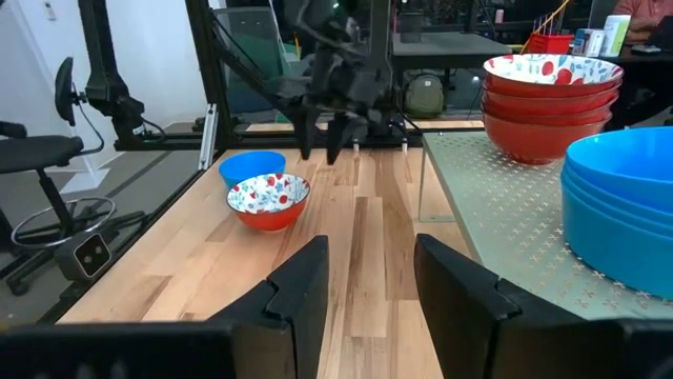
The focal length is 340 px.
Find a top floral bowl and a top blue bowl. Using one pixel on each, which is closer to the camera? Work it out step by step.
Top floral bowl: pixel (267, 198), depth ≈ 54.8 cm
Top blue bowl: pixel (620, 159), depth ≈ 23.6 cm
Depths: 23.6 < 54.8
Closer: top blue bowl
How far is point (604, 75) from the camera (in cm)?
32.6
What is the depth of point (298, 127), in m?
0.48
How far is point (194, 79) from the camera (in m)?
3.66
